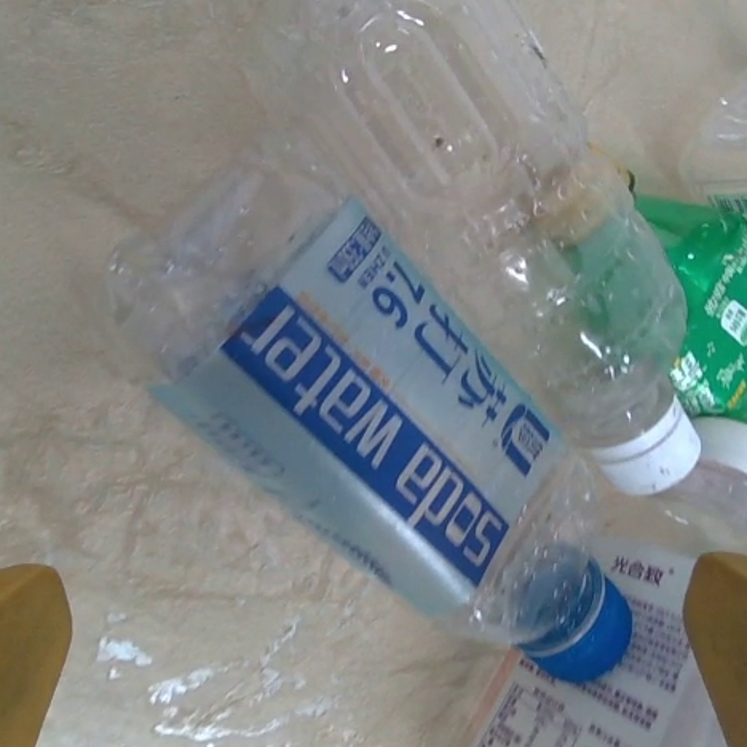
<question>Tell me the coordinates of the blue label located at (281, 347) in the camera's frame of reference, where the axes are x right, y down, z forward, in meters.</question>
<answer>-0.015, -0.002, 0.111</answer>
